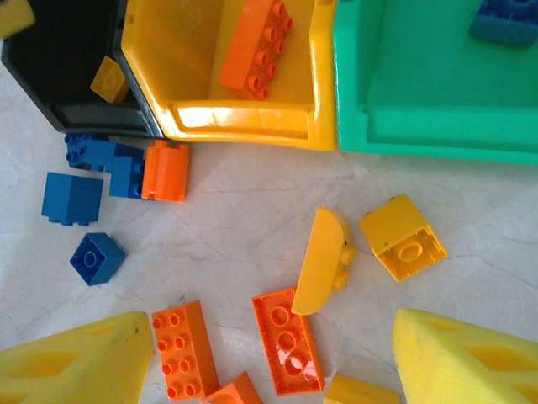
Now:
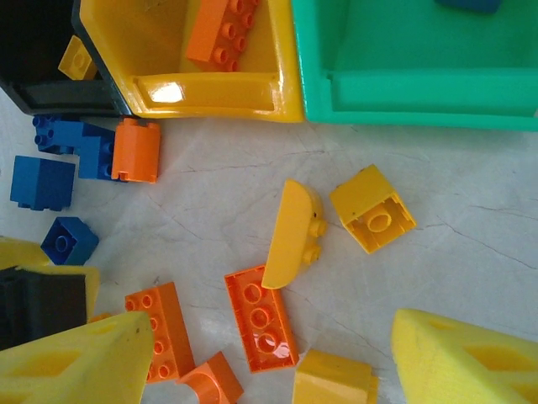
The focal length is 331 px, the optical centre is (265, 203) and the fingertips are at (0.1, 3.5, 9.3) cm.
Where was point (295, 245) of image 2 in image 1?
[326, 272]
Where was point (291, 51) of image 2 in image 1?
[329, 86]
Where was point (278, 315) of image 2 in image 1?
[305, 338]
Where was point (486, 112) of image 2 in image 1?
[524, 150]
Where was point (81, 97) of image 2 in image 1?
[114, 118]
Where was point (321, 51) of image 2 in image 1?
[359, 87]
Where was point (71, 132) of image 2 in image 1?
[103, 151]
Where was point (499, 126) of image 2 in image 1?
[537, 164]
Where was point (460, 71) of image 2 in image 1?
[499, 110]
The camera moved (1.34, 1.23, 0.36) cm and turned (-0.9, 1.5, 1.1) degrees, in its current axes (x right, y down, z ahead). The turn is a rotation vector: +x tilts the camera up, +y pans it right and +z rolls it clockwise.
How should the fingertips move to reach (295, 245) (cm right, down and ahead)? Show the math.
In image 1: (326, 272)
Lens distortion: small
With the camera's turn undone = (326, 272) rotated by (0.9, -1.5, -1.1) degrees = (318, 265)
Disparity in x = 318 − 295 = 23 px
Pixels from centre = 318 − 265 = 53 px
Depth = (focal length × move right − pixels from centre × move ahead) / disparity = (331 × 1.34 − 53 × 0.36) / 23 = (443.54 − 19.08) / 23 = 424.46 / 23 = 18.5 cm
Right of the camera = (x − centre x) × depth / focal length = (295 − 265) × 18.5 / 331 = 1.7 cm
Down from the camera = (y − centre y) × depth / focal length = (245 − 203) × 18.5 / 331 = 2.3 cm
Offset = (right, down, depth) − fingertips = (1.7, 2.3, 18.5) − (0.1, 3.5, 9.3) = (1.6, -1.2, 9.2) cm
Between the fingers? no
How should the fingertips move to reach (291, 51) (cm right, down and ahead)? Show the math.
In image 1: (329, 86)
Lens distortion: small
With the camera's turn undone = (329, 86) rotated by (0.9, -1.5, -1.1) degrees = (318, 80)
Disparity in y = 80 − 51 = 29 px
Pixels from centre = 80 − 203 = -123 px
Depth = (focal length × move down − pixels from centre × move ahead) / disparity = (331 × 1.23 − (-123) × 0.36) / 29 = (407.13 − (-44.28)) / 29 = 451.41 / 29 = 15.6 cm
Right of the camera = (x − centre x) × depth / focal length = (291 − 265) × 15.6 / 331 = 1.2 cm
Down from the camera = (y − centre y) × depth / focal length = (51 − 203) × 15.6 / 331 = -7.2 cm
Offset = (right, down, depth) − fingertips = (1.2, -7.2, 15.6) − (0.1, 3.5, 9.3) = (1.1, -10.7, 6.3) cm
Between the fingers? no
